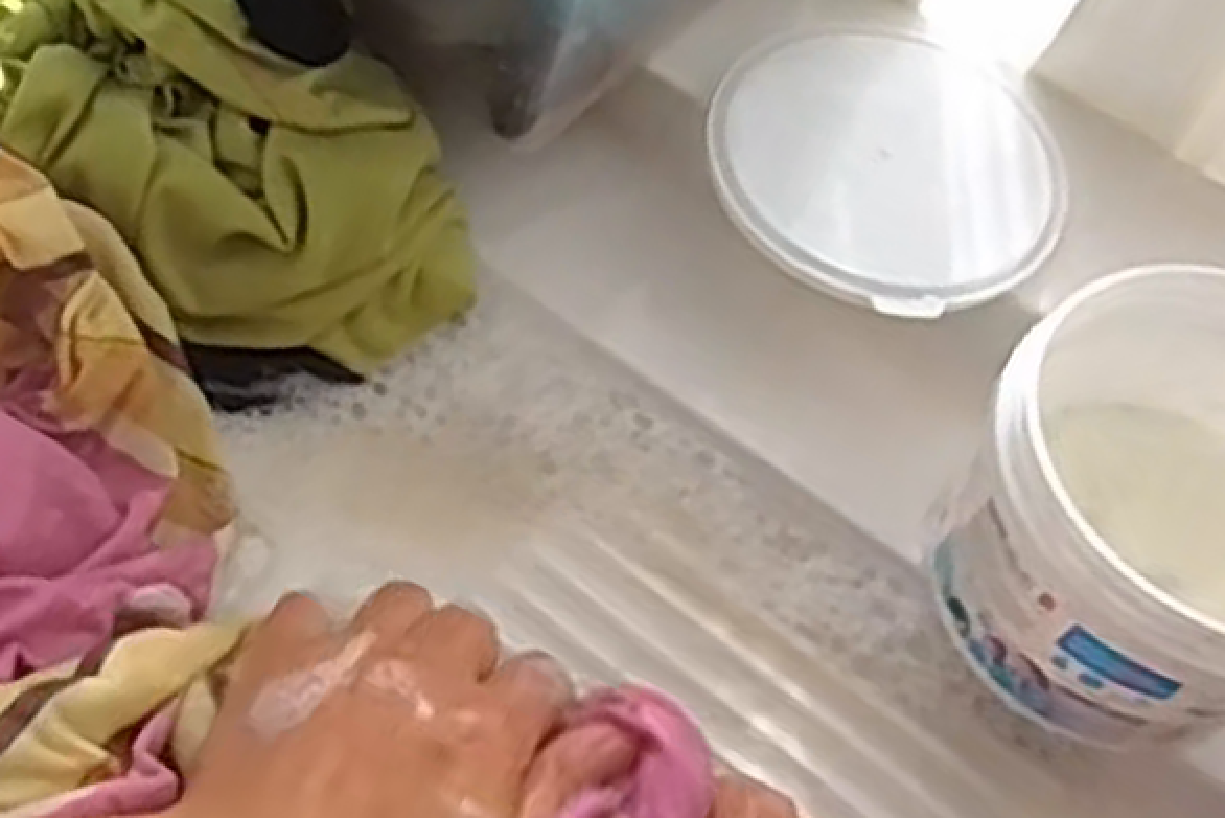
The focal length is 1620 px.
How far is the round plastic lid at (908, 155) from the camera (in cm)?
58.4
